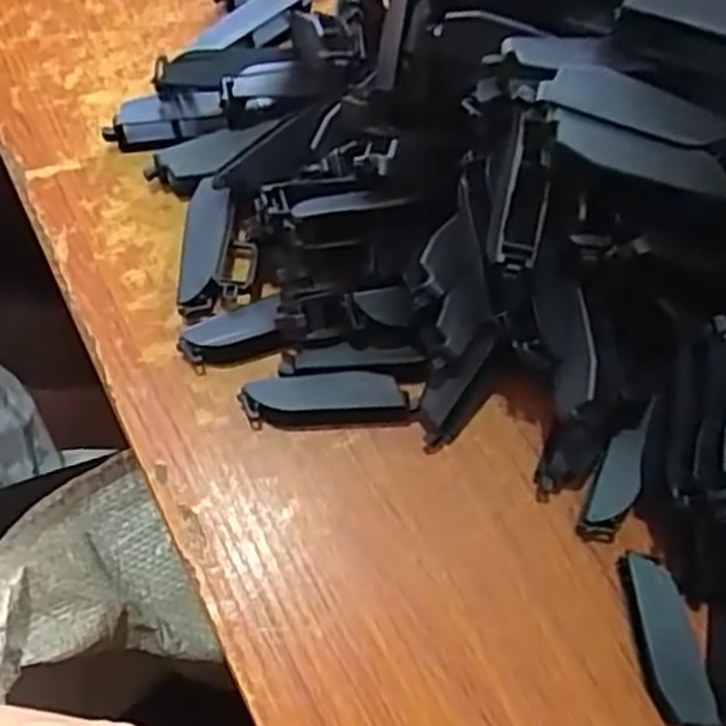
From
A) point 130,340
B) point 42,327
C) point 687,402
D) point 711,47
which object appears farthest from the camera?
point 42,327

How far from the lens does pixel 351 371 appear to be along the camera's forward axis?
34.8 centimetres

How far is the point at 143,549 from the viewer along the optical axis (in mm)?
447

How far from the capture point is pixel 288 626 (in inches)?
12.58

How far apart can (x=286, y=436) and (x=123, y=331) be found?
9.0cm

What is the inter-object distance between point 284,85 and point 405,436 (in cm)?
17.5

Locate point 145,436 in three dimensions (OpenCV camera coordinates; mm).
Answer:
(-96, 33, 347)

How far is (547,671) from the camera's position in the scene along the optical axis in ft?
1.052

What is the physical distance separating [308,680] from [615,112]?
0.241 metres

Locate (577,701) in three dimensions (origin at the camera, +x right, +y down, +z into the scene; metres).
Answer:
(0.086, 0.136, 0.317)

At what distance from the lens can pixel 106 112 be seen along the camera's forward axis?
0.408 m

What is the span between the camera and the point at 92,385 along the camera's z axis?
92.4 centimetres

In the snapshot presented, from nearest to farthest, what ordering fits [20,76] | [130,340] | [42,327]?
1. [130,340]
2. [20,76]
3. [42,327]

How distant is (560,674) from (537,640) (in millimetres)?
16

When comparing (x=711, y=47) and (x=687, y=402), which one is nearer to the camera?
(x=711, y=47)

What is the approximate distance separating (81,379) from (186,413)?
62.3cm

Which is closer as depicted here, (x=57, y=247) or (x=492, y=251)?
(x=492, y=251)

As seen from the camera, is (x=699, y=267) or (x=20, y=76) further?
(x=20, y=76)

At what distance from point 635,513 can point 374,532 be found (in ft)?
0.368

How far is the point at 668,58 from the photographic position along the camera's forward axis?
302 mm

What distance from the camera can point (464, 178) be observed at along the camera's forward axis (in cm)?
34.5

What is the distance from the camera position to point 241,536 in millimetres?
331

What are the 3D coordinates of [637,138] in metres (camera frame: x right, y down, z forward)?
(0.095, -0.077, 0.300)
